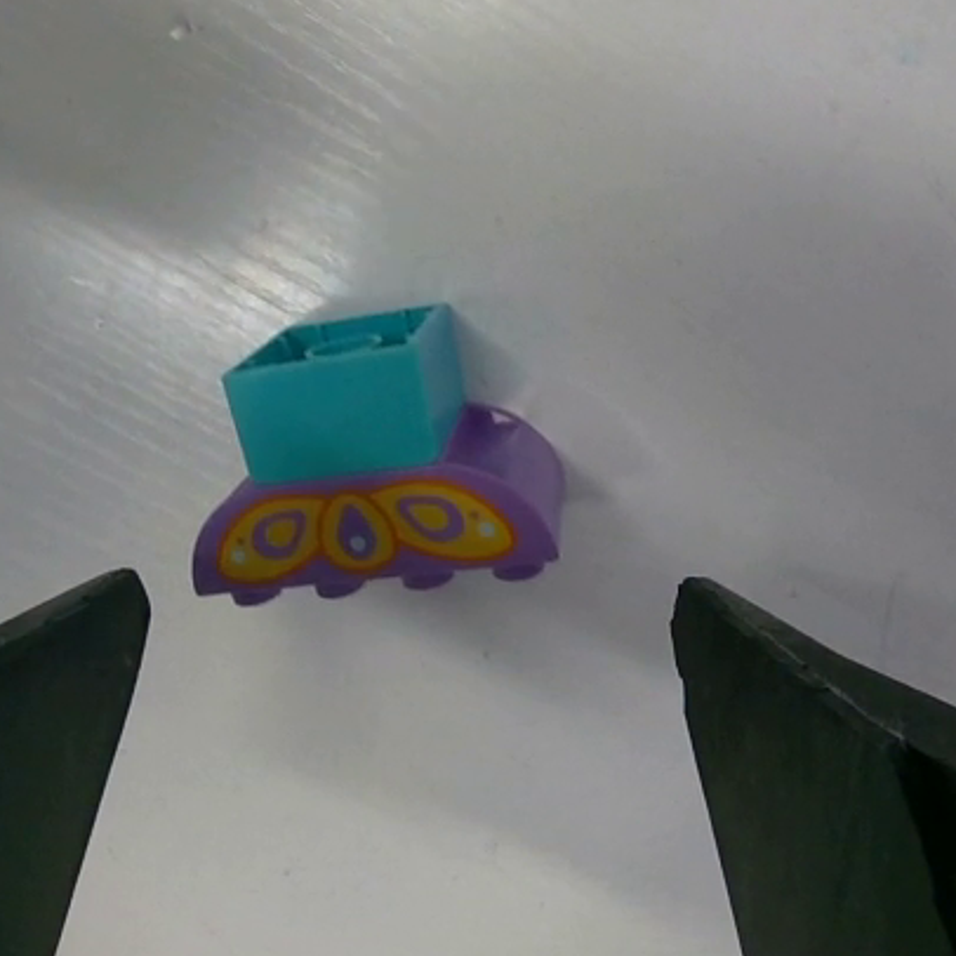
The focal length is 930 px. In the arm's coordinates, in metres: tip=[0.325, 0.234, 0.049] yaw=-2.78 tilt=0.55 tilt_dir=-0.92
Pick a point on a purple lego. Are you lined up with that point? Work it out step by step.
Purple lego: at (469, 509)
Going straight down, the gripper lands at: (405, 592)
Offset right in the image ≈ 0.010 m
Offset up in the image ≈ 0.014 m
Image right, in the arm's axes = (cos(yaw), sin(yaw)) = (cos(-2.78), sin(-2.78)) = (-0.935, -0.354)
Image up, in the arm's axes = (-sin(yaw), cos(yaw)) = (0.354, -0.935)
Move = offset right × image right + offset up × image up = 0.010 × (-0.935, -0.354) + 0.014 × (0.354, -0.935) = (-0.004, -0.017) m
Goal = tip + move = (0.325, 0.234) + (-0.004, -0.017) = (0.321, 0.217) m
Length of the move = √((-0.004)² + (-0.017)²) = 0.017 m
Lined up (within 0.02 m)? 0.017 < 0.02, so yes
